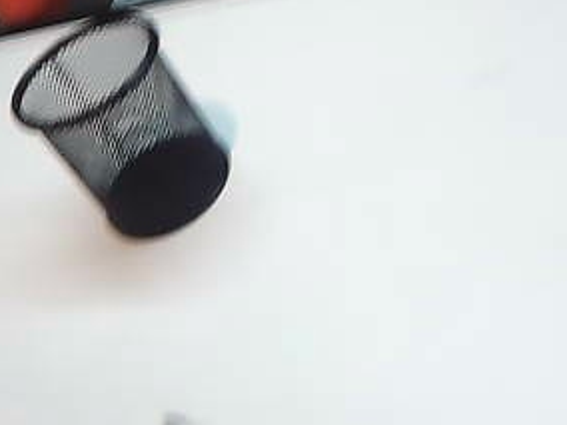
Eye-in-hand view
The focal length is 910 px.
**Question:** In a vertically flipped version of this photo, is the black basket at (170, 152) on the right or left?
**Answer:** left

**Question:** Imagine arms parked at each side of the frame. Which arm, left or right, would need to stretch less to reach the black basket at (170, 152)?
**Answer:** left

